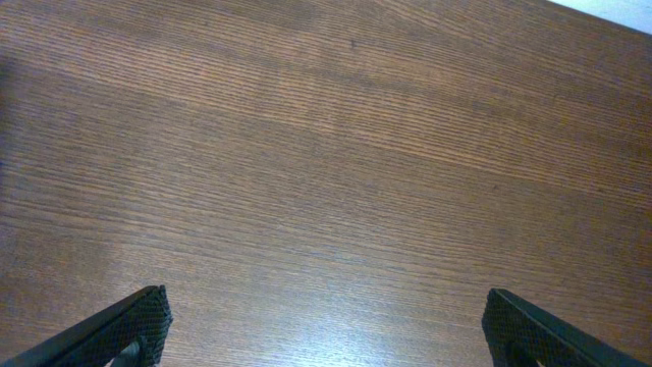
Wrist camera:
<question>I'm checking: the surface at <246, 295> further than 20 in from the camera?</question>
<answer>No.</answer>
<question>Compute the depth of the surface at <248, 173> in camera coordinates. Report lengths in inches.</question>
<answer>Roughly 9.5 in.</answer>
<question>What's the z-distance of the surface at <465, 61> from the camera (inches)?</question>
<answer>Roughly 10.6 in.</answer>
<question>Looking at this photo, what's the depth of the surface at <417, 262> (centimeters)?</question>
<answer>Roughly 26.4 cm.</answer>
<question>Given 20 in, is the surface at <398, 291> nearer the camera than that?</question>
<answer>Yes.</answer>
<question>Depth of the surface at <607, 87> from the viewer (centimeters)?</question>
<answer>Roughly 29.3 cm.</answer>
